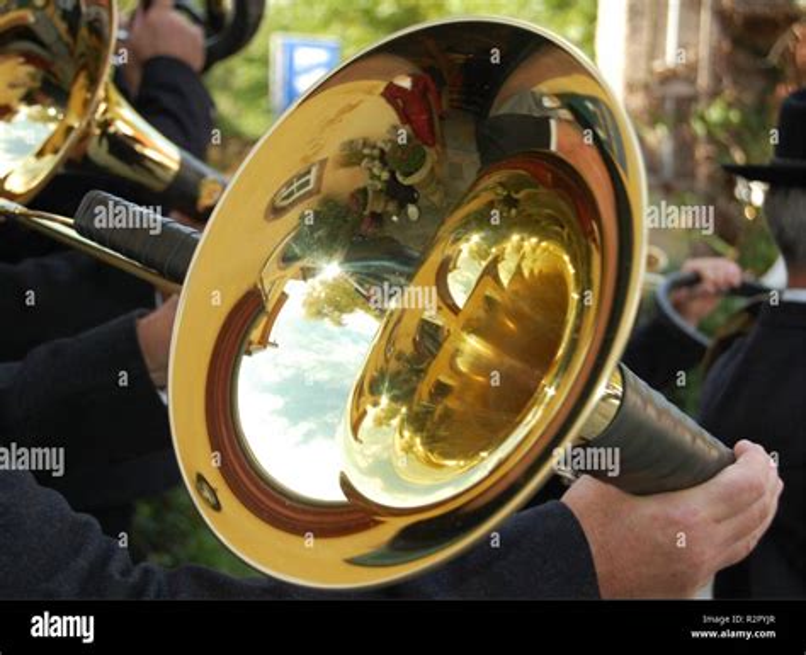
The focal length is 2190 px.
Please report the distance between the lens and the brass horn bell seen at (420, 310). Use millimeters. It's roughly 1133 mm from the lens.
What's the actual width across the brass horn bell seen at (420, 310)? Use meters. It measures about 0.280 m.
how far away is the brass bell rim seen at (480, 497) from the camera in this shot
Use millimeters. It's about 976 mm away.
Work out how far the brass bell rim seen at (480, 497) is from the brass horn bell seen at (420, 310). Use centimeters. Looks like 18.0 cm.
